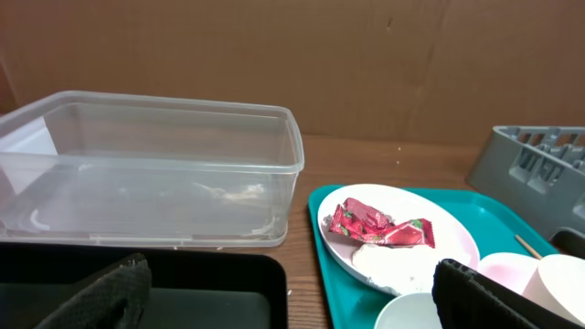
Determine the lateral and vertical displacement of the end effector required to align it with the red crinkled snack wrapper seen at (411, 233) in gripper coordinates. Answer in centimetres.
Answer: right 13.4, then down 14.5
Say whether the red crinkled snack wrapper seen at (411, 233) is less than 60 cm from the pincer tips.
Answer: yes
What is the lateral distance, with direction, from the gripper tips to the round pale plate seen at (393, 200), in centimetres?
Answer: right 14.2
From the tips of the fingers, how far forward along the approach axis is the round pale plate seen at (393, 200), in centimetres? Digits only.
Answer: 28.6
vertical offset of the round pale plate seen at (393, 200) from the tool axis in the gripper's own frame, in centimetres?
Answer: down 15.8
